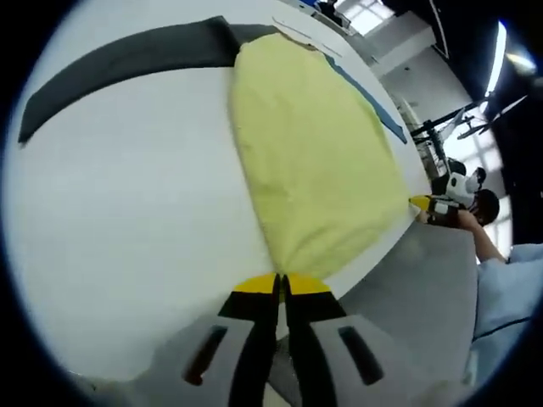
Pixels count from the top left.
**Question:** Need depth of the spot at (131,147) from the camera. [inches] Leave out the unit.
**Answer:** 3.5

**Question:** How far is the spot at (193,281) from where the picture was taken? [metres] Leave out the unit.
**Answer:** 0.093

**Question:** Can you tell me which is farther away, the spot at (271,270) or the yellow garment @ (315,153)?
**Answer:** yellow garment @ (315,153)

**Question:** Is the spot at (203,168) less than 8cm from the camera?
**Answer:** no

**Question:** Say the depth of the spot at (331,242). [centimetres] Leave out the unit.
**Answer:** 15.9

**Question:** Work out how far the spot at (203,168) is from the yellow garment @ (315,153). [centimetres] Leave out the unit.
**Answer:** 11.3

